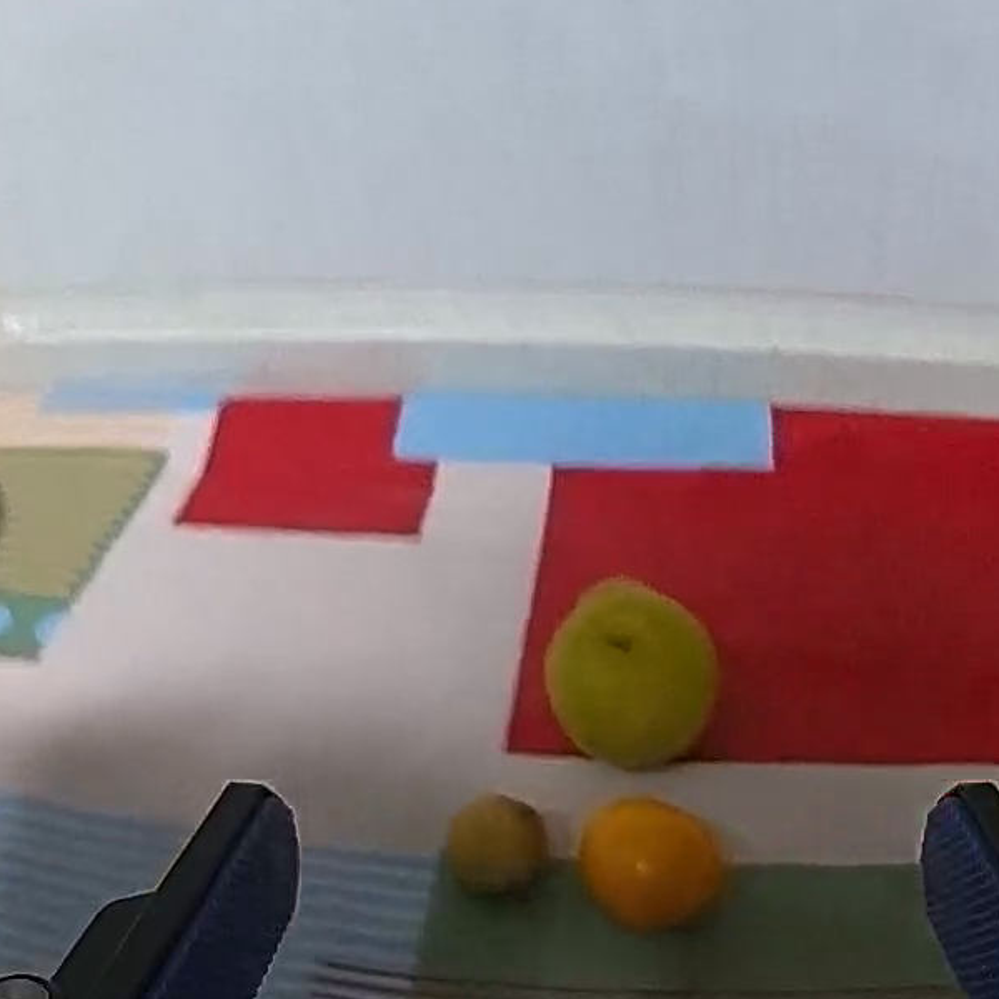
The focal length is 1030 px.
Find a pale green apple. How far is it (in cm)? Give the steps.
Location: (626, 671)
Edge pixels: (551, 637), (709, 716)
Span in the image = sqrt((709 - 551)**2 + (716 - 637)**2) = 177 px
Real span ~ 4.9 cm
Distance from the camera = focal length * real span / span in the image = 1030 * 4.9 / 177 = 28.5 cm
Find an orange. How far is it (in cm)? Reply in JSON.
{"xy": [645, 859], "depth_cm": 24.0}
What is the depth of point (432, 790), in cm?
28.9
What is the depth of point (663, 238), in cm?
43.0
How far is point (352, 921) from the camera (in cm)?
24.8
